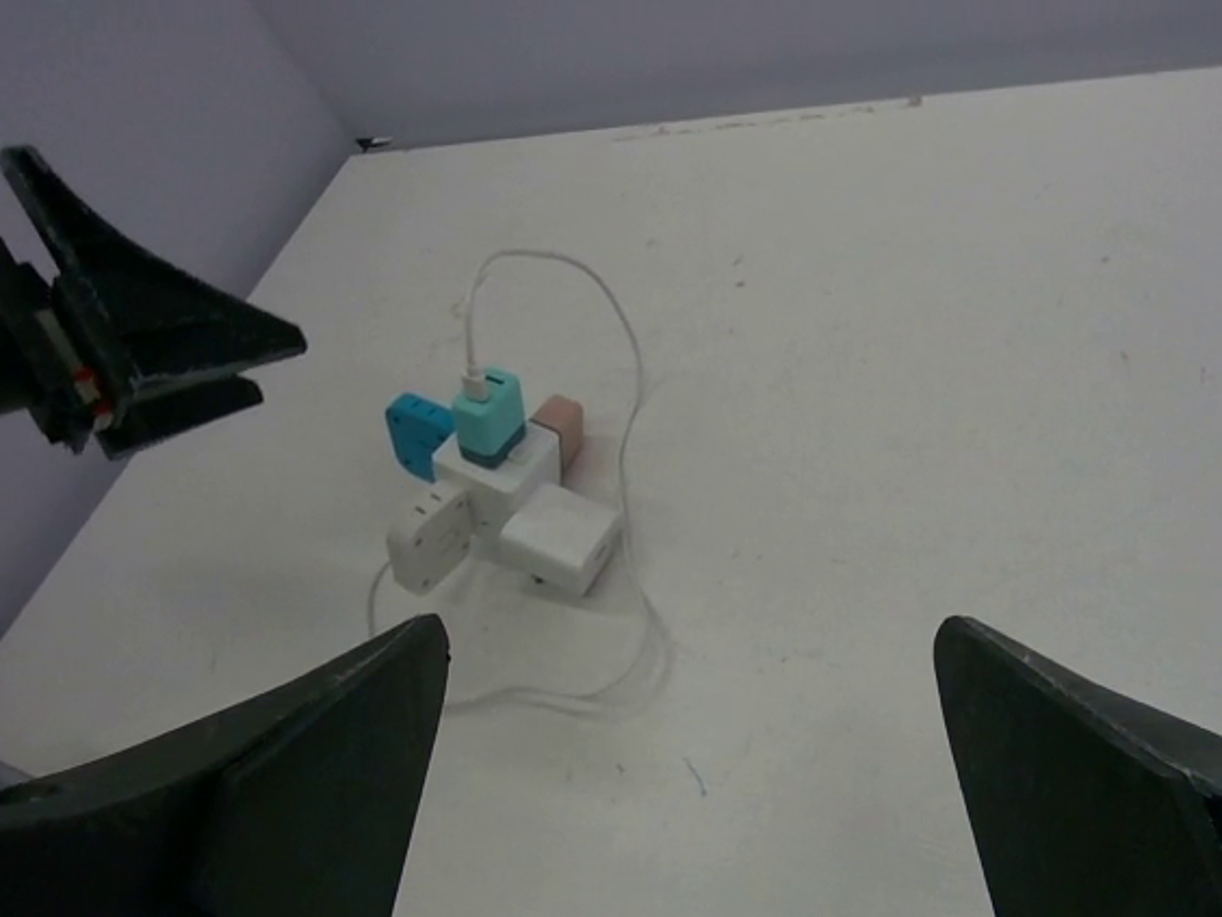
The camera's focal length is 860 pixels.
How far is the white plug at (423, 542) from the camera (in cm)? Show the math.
Actual span ≈ 5.9 cm
Edge pixels: (393, 571), (468, 502)
Span in pixels = √((468 - 393)² + (571 - 502)²) = 102 px
Distance = focal length · actual span / span in pixels = 860 · 5.9 / 102 = 49.7 cm
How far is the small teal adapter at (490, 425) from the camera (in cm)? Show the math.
Actual span ≈ 5.6 cm
Edge pixels: (484, 372), (495, 467)
Span in pixels = √((495 - 484)² + (467 - 372)²) = 96 px
Distance = focal length · actual span / span in pixels = 860 · 5.6 / 96 = 50.2 cm
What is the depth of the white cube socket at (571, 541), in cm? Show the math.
Actual span ≈ 6.1 cm
Edge pixels: (513, 516), (607, 557)
Span in pixels = √((607 - 513)² + (557 - 516)²) = 103 px
Distance = focal length · actual span / span in pixels = 860 · 6.1 / 103 = 50.9 cm
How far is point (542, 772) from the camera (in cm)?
48.2
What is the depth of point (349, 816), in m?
0.109
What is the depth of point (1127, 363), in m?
0.490
